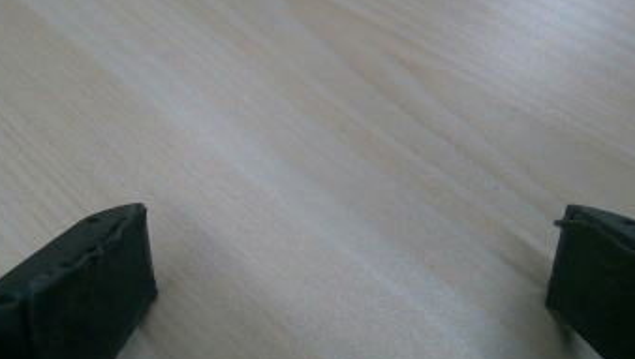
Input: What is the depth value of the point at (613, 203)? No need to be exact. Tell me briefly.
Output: Approximately 11 centimetres.
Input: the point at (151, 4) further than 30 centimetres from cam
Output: No
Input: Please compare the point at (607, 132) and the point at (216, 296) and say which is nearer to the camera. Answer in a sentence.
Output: The point at (216, 296) is in front.
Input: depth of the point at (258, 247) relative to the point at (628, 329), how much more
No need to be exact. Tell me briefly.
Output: 4 centimetres farther.
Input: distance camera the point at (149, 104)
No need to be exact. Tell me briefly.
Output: Depth: 13 centimetres.
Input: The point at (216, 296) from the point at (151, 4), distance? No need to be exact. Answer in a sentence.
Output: My estimate is 11 centimetres.
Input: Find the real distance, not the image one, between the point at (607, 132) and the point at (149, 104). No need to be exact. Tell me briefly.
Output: Roughly 14 centimetres.
